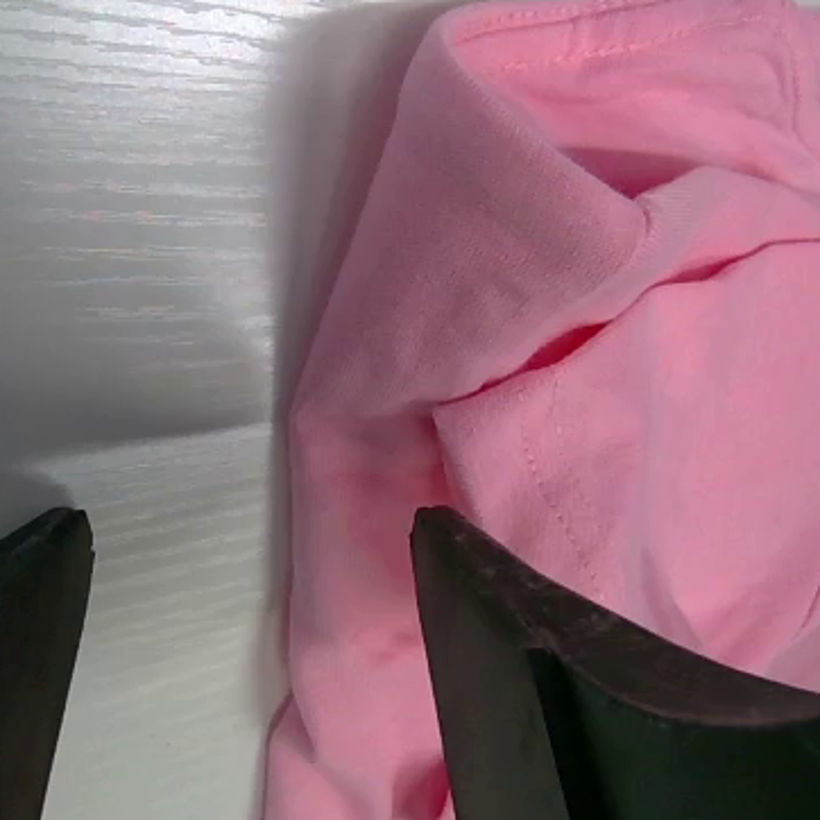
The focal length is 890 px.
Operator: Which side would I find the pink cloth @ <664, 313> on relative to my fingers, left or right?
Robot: right
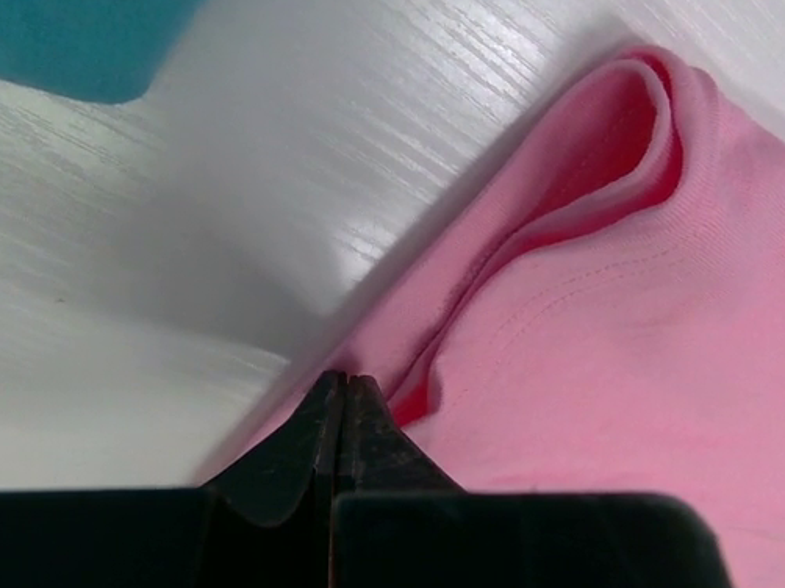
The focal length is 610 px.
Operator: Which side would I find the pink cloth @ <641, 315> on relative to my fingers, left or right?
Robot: right
